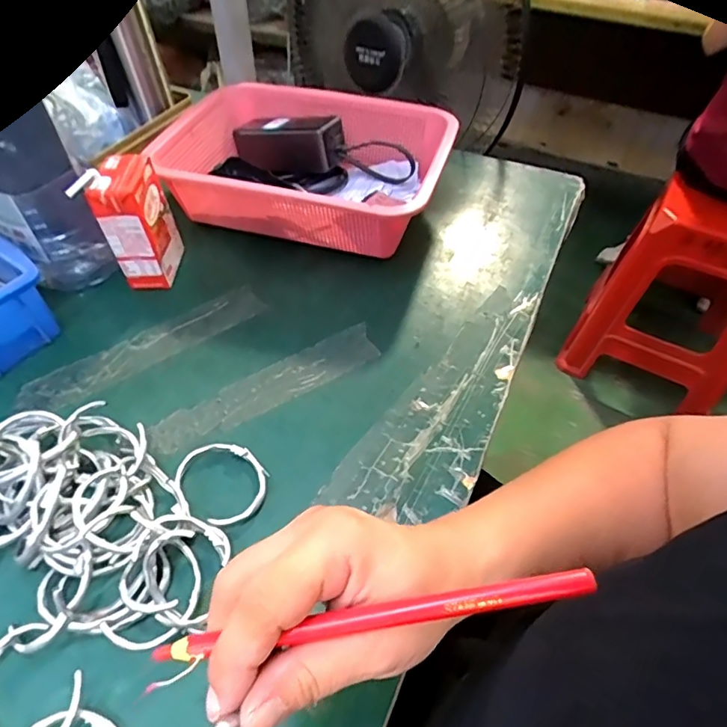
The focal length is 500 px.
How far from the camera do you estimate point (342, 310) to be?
18.61 inches

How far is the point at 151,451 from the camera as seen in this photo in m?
0.380

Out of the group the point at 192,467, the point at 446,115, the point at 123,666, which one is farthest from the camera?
the point at 446,115

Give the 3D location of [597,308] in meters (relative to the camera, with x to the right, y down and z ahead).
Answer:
(0.594, -0.139, 1.259)

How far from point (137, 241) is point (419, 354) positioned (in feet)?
0.908

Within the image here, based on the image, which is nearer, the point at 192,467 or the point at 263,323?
the point at 192,467

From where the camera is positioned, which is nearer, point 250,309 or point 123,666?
point 123,666

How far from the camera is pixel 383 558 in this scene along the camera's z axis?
194 millimetres

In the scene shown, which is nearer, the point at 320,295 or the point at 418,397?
the point at 418,397

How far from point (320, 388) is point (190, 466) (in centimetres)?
11.9

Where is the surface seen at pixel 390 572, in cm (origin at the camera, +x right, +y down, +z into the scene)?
(1.0, 8.1, 19.2)

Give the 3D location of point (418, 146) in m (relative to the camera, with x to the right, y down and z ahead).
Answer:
(0.063, -0.250, 0.572)

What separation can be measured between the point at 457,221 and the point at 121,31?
43.0cm

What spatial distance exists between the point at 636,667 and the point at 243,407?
30.9 centimetres

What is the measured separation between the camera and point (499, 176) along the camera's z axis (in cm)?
62.4

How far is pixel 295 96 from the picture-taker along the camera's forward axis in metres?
0.611

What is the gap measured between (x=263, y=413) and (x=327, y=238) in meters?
0.205

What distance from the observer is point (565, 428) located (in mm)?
1233

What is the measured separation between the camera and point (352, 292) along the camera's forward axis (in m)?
0.490

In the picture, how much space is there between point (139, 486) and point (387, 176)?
414 millimetres

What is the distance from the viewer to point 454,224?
1.843 feet

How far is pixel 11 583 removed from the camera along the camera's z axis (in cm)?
31.9

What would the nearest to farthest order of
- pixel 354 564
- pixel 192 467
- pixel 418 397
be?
pixel 354 564 < pixel 192 467 < pixel 418 397
